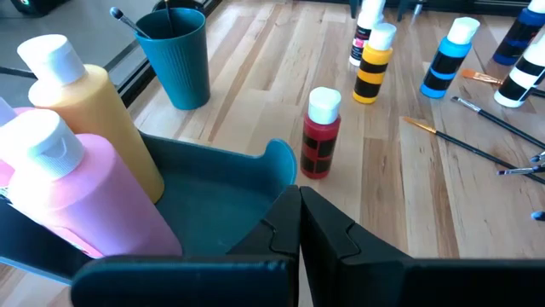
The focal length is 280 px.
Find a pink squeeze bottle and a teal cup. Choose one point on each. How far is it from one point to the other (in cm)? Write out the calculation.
Pink squeeze bottle: pixel (74, 188), depth ≈ 13.0 cm
Teal cup: pixel (174, 52), depth ≈ 30.1 cm
Gap across the image ≈ 13.0 cm
Depth gap = 30.1 - 13.0 = 17.1 cm
Straight-line distance = sqrt(gap across the image^2 + depth gap^2) = sqrt(13.0^2 + 17.1^2) = 21.5 cm
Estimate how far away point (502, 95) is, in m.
0.36
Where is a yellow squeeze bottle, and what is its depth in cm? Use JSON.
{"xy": [72, 89], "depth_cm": 17.5}
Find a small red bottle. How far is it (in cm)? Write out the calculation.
Location: (322, 118)
Edge pixels: (303, 129), (336, 136)
Size in pixels = sqrt((336 - 303)^2 + (136 - 129)^2) = 34 px
True size ≈ 3.1 cm
Depth = focal length * true size / size in pixels = 280 * 3.1 / 34 = 25.5 cm
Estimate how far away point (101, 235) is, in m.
0.15
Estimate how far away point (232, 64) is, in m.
0.45
